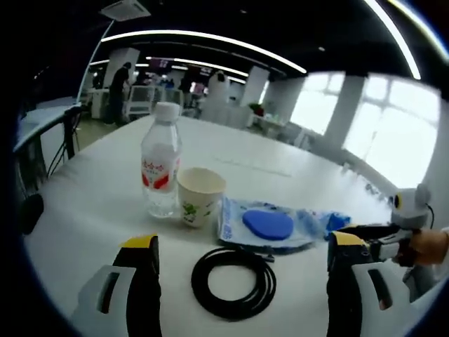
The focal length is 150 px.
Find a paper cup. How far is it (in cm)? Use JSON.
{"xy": [198, 203], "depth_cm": 19.8}
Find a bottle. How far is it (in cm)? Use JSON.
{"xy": [161, 144], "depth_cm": 16.4}
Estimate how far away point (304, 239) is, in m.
0.26
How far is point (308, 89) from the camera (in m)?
3.57
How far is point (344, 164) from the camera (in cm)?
118.8
